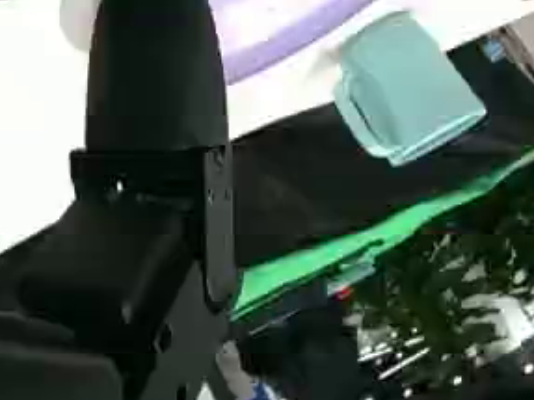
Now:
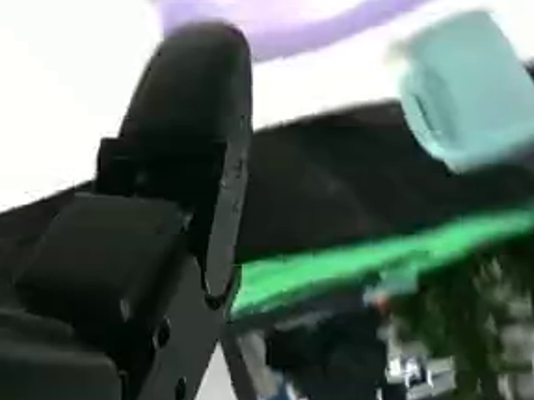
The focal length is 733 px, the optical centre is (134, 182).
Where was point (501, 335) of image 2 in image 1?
[461, 303]
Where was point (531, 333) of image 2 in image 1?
[489, 298]
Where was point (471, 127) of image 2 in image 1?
[407, 124]
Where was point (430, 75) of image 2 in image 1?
[363, 78]
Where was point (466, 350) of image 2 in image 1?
[429, 322]
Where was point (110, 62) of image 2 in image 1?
[62, 114]
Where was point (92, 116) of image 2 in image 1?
[49, 166]
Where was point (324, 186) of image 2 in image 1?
[276, 193]
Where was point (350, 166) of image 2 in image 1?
[298, 169]
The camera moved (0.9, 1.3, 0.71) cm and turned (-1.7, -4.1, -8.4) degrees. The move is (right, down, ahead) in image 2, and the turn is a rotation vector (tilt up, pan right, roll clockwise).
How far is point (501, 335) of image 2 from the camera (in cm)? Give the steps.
In image 1: (461, 303)
Lens distortion: small
With the camera's turn undone = (461, 303) rotated by (1.7, 4.1, 8.4) degrees = (503, 336)
Disparity in x = 503 - 501 = 2 px, too small to triangulate
Depth ≈ 369.4 cm
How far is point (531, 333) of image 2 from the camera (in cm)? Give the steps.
In image 1: (489, 298)
Lens distortion: small
With the camera's turn undone = (489, 298) rotated by (1.7, 4.1, 8.4) degrees = (534, 336)
Disparity in x = 534 - 531 = 3 px, too small to triangulate
Depth ≈ 361.0 cm
